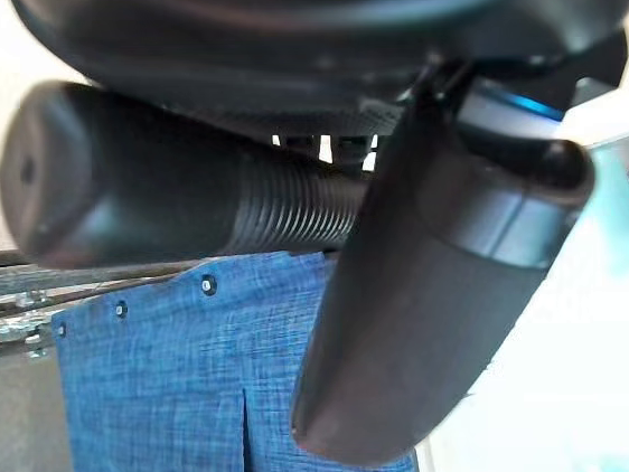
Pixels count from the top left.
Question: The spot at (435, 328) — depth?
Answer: That's 6.3 cm.

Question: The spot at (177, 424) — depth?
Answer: That's 27.5 cm.

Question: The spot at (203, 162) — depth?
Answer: That's 6.2 cm.

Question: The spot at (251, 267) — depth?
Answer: That's 23.6 cm.

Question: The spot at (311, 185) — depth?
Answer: That's 8.6 cm.

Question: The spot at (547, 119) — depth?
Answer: That's 5.3 cm.

